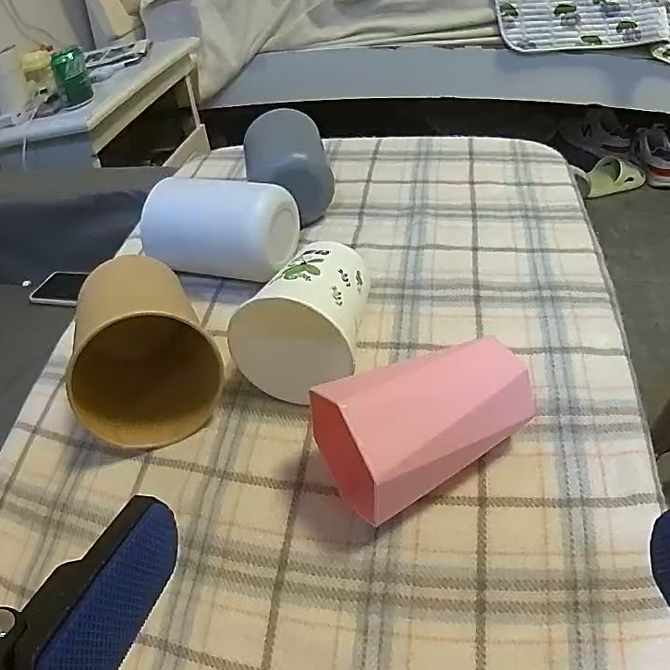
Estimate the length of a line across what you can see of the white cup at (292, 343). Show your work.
True span ~ 9.4 cm
Edges: (251, 382), (369, 272)
Span in pixels = sqrt((369 - 251)**2 + (382 - 272)**2) = 161 px
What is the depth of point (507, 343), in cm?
34.7
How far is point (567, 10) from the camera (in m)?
1.095
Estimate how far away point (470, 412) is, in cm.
25.0
